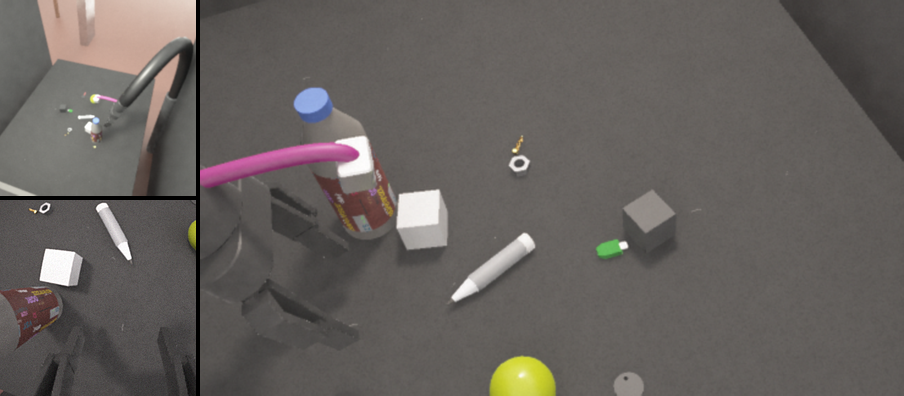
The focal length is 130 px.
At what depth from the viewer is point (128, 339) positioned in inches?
7.87

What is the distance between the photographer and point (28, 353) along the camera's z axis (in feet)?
0.750

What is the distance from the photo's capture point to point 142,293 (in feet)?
0.620

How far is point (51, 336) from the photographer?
216 millimetres

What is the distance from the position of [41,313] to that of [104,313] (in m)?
0.094

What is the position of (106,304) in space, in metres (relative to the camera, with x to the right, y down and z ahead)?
(0.012, 0.010, 0.198)

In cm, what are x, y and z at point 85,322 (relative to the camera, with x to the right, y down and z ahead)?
(-2.0, 3.8, 20.5)

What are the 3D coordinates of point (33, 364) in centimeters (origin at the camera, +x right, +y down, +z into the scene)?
(-13.8, 13.4, 23.1)

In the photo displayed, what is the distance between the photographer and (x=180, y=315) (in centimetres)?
18.4

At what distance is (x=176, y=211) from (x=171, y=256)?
0.281 ft

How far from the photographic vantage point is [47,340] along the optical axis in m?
0.218

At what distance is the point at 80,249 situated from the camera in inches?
7.59

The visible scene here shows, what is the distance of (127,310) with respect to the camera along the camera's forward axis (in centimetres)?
19.4

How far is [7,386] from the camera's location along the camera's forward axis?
0.855 ft
